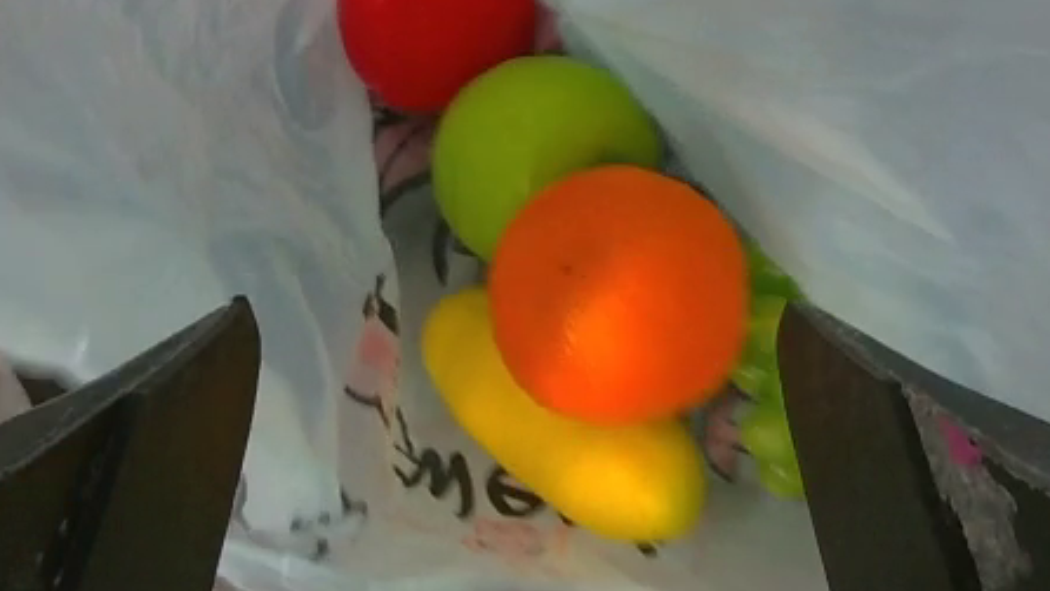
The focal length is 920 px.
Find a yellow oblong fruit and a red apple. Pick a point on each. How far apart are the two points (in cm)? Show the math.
Yellow oblong fruit: at (625, 481), depth ≈ 27.7 cm
Red apple: at (436, 1), depth ≈ 33.4 cm
Gap in the image plane ≈ 16.9 cm
Depth gap = 33.4 − 27.7 = 5.7 cm
Total distance = √(gap in the image plane² + depth gap²) = √(16.9² + 5.7²) = 17.8 cm
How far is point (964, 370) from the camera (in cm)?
24.1
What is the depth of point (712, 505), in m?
0.324
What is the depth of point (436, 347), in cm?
32.0
